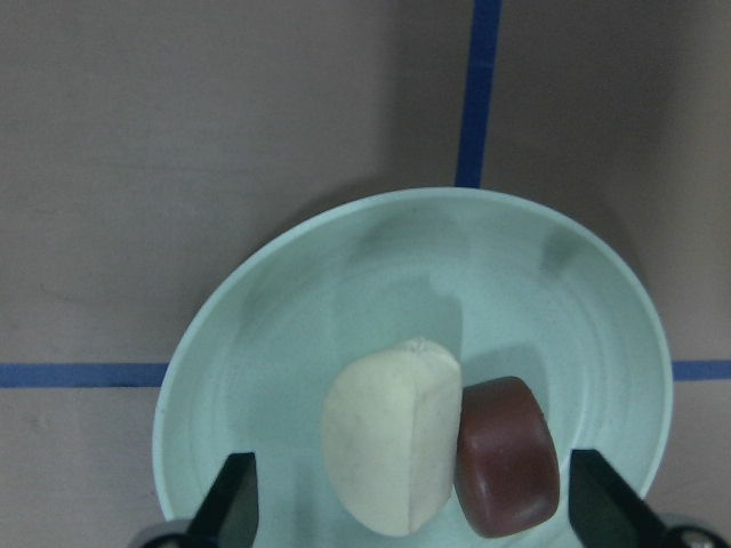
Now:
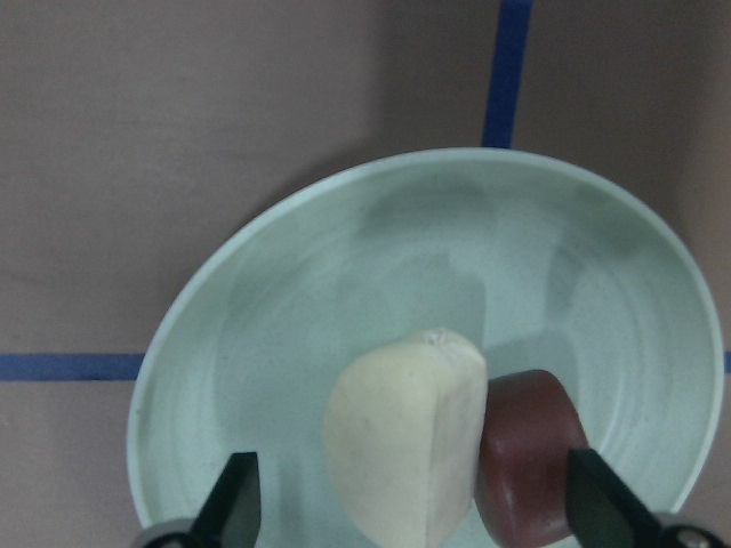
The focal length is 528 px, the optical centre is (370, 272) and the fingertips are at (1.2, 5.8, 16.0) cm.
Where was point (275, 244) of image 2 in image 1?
[281, 268]
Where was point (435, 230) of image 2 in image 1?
[417, 255]
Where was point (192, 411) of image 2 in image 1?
[207, 413]
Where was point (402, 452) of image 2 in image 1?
[387, 443]
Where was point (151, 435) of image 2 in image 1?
[173, 434]
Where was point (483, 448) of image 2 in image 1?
[460, 443]
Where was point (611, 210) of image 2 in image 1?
[567, 239]
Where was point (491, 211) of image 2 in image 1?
[465, 239]
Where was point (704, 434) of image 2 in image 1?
[659, 434]
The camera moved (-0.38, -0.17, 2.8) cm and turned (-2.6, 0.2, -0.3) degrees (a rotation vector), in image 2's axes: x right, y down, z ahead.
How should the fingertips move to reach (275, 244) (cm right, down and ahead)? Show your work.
Same point in image 1: (281, 268)
Lens distortion: small
Without the rotation = (281, 268) rotated by (2.6, -0.2, 0.3) degrees = (279, 244)
Disparity in x = 279 - 275 = 4 px, too small to triangulate
Depth by eye ≈ 15.4 cm
Right of the camera = (x - centre x) · depth / focal length = (275 - 370) · 15.4 / 528 = -2.8 cm
Down from the camera = (y - centre y) · depth / focal length = (244 - 272) · 15.4 / 528 = -0.8 cm
Offset = (right, down, depth) - fingertips = (-2.8, -0.8, 15.4) - (1.2, 5.8, 16.0) = (-4.0, -6.6, -0.6) cm
Between the fingers? no
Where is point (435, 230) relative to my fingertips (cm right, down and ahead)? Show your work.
Same point in image 1: (417, 255)
Lens distortion: small
Without the rotation = (417, 255) rotated by (2.6, -0.2, 0.3) degrees = (415, 231)
Disparity in x = 415 - 435 = -20 px
Pixels from centre = 415 - 370 = 45 px
Depth = (focal length · move right - pixels from centre · move ahead) / disparity = (528 · (-0.38) - 45 · 2.8) / (-20) = (-200.64 - 126) / (-20) = -326.64 / (-20) = 16.3 cm
Right of the camera = (x - centre x) · depth / focal length = (435 - 370) · 16.3 / 528 = 2.0 cm
Down from the camera = (y - centre y) · depth / focal length = (230 - 272) · 16.3 / 528 = -1.3 cm
Offset = (right, down, depth) - fingertips = (2.0, -1.3, 16.3) - (1.2, 5.8, 16.0) = (0.8, -7.1, 0.3) cm
Between the fingers? no
